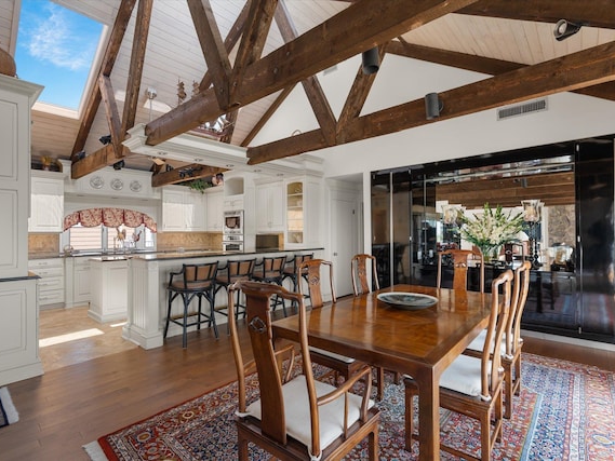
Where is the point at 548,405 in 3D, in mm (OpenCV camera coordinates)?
(1802, 1307, 2344)

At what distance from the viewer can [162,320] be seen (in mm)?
4025

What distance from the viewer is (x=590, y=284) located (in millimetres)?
3533

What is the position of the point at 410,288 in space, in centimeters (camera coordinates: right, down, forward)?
(100, 57, 308)

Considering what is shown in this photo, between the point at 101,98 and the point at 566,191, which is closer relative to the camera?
the point at 566,191

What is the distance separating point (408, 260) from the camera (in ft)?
16.5

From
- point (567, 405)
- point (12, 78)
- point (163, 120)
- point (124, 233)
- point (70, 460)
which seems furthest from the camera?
point (124, 233)

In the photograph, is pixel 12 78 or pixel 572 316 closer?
pixel 12 78

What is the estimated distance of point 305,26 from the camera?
4907mm

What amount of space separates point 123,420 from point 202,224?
6.42 metres

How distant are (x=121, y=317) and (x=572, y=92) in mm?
6789

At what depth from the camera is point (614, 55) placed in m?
2.17

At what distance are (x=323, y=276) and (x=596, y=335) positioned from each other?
399 centimetres

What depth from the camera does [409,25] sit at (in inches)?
65.4

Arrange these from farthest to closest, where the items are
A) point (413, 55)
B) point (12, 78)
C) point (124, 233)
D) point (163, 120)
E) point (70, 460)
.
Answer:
point (124, 233) > point (413, 55) > point (163, 120) > point (12, 78) > point (70, 460)

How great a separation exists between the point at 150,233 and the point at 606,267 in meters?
8.34

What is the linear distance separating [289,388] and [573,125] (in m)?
4.28

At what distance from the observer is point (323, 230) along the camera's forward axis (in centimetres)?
617

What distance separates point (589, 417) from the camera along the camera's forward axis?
219 centimetres

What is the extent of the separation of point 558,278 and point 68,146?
8.15m

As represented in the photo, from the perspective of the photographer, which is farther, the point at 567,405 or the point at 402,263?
the point at 402,263

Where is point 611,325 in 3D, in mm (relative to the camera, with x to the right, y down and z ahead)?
(3328, 1041, 3424)

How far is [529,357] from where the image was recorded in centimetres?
325
